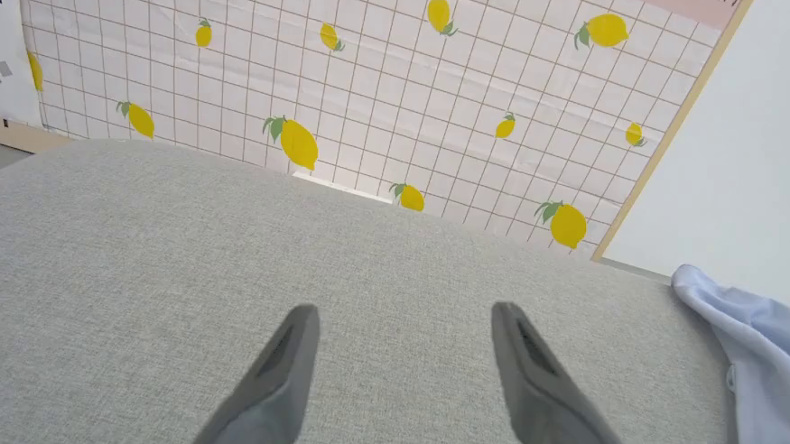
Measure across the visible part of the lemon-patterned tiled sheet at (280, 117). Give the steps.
Physical size ≈ 130.8 cm
Edges: (44, 117), (673, 117)
Apparent size = 673 - 44 = 629 px
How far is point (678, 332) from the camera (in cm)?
36.1
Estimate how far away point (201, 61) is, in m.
0.853
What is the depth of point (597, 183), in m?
0.886
